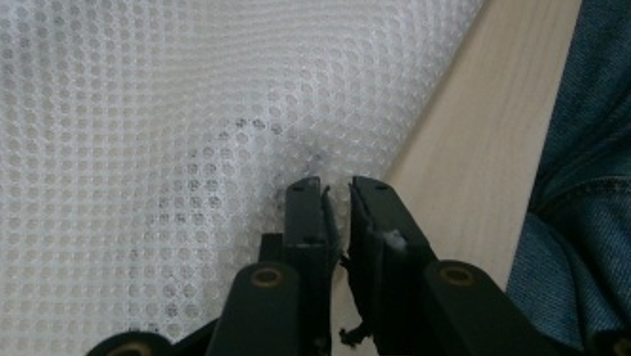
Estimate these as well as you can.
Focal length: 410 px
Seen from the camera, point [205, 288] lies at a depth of 9 cm.
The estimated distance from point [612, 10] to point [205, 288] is 25 cm.
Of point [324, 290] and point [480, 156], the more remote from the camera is point [480, 156].
